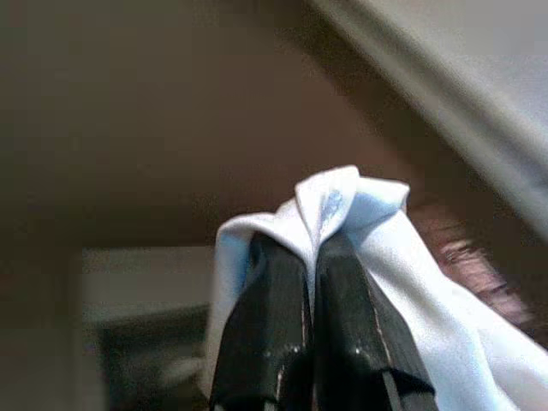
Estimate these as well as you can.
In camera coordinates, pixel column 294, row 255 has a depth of 7.7 centimetres.
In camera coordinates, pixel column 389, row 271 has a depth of 10.4 centimetres.
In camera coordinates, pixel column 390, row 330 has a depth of 6.3 centimetres.
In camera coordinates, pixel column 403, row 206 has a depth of 11.5 centimetres.
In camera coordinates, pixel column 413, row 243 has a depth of 10.6 centimetres.
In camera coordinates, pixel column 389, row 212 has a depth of 11.0 centimetres.
